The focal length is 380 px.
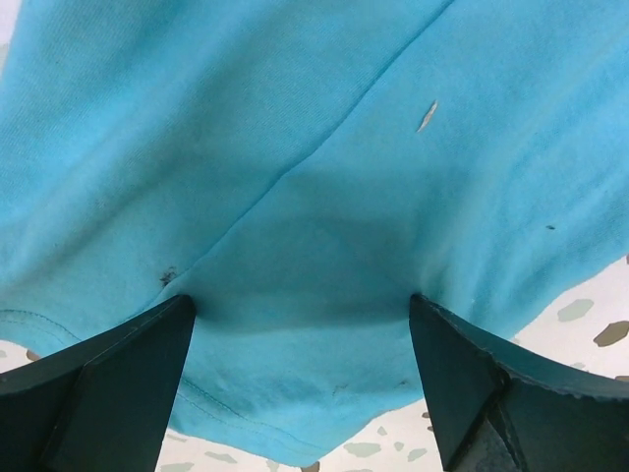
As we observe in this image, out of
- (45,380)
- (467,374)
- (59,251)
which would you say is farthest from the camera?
(59,251)

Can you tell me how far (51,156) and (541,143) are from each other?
0.501 ft

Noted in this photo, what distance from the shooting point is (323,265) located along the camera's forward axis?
0.460 ft

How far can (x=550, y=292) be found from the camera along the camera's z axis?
14.4cm

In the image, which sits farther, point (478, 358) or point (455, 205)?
point (455, 205)

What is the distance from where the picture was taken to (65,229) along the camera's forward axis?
0.404 ft

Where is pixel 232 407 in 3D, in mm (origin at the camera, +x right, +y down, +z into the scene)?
(-40, 76, 172)

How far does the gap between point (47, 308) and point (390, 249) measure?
0.425 feet

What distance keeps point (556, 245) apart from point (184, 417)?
6.66 inches

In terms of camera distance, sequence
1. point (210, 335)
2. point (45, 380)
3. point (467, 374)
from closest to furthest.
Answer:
point (45, 380) → point (467, 374) → point (210, 335)

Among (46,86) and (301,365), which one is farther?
(301,365)

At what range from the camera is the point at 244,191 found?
0.416ft

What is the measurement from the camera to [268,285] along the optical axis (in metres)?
0.142

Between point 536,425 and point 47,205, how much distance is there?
144 mm

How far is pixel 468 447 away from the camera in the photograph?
92 mm

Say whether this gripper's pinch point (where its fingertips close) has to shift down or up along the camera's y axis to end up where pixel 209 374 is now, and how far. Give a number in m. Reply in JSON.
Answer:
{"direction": "down", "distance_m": 0.033}

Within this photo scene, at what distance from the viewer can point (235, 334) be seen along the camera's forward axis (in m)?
0.154

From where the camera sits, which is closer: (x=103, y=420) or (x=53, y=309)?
(x=103, y=420)

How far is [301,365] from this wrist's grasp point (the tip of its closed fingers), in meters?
0.032

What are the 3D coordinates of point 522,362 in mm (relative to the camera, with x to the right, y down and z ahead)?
(44, 27, 82)

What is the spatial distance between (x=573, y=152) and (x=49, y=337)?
19.9 cm

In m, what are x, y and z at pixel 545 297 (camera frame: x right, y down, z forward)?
(0.086, 0.022, 0.145)

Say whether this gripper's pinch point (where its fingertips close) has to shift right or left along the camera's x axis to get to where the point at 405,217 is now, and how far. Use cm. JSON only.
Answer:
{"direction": "right", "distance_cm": 3.7}

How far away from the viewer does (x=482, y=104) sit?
113 mm

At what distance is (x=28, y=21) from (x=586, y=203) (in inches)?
6.72

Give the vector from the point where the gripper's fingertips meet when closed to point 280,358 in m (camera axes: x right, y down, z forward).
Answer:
(-0.009, 0.026, 0.013)

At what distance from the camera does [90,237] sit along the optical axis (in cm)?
12.9
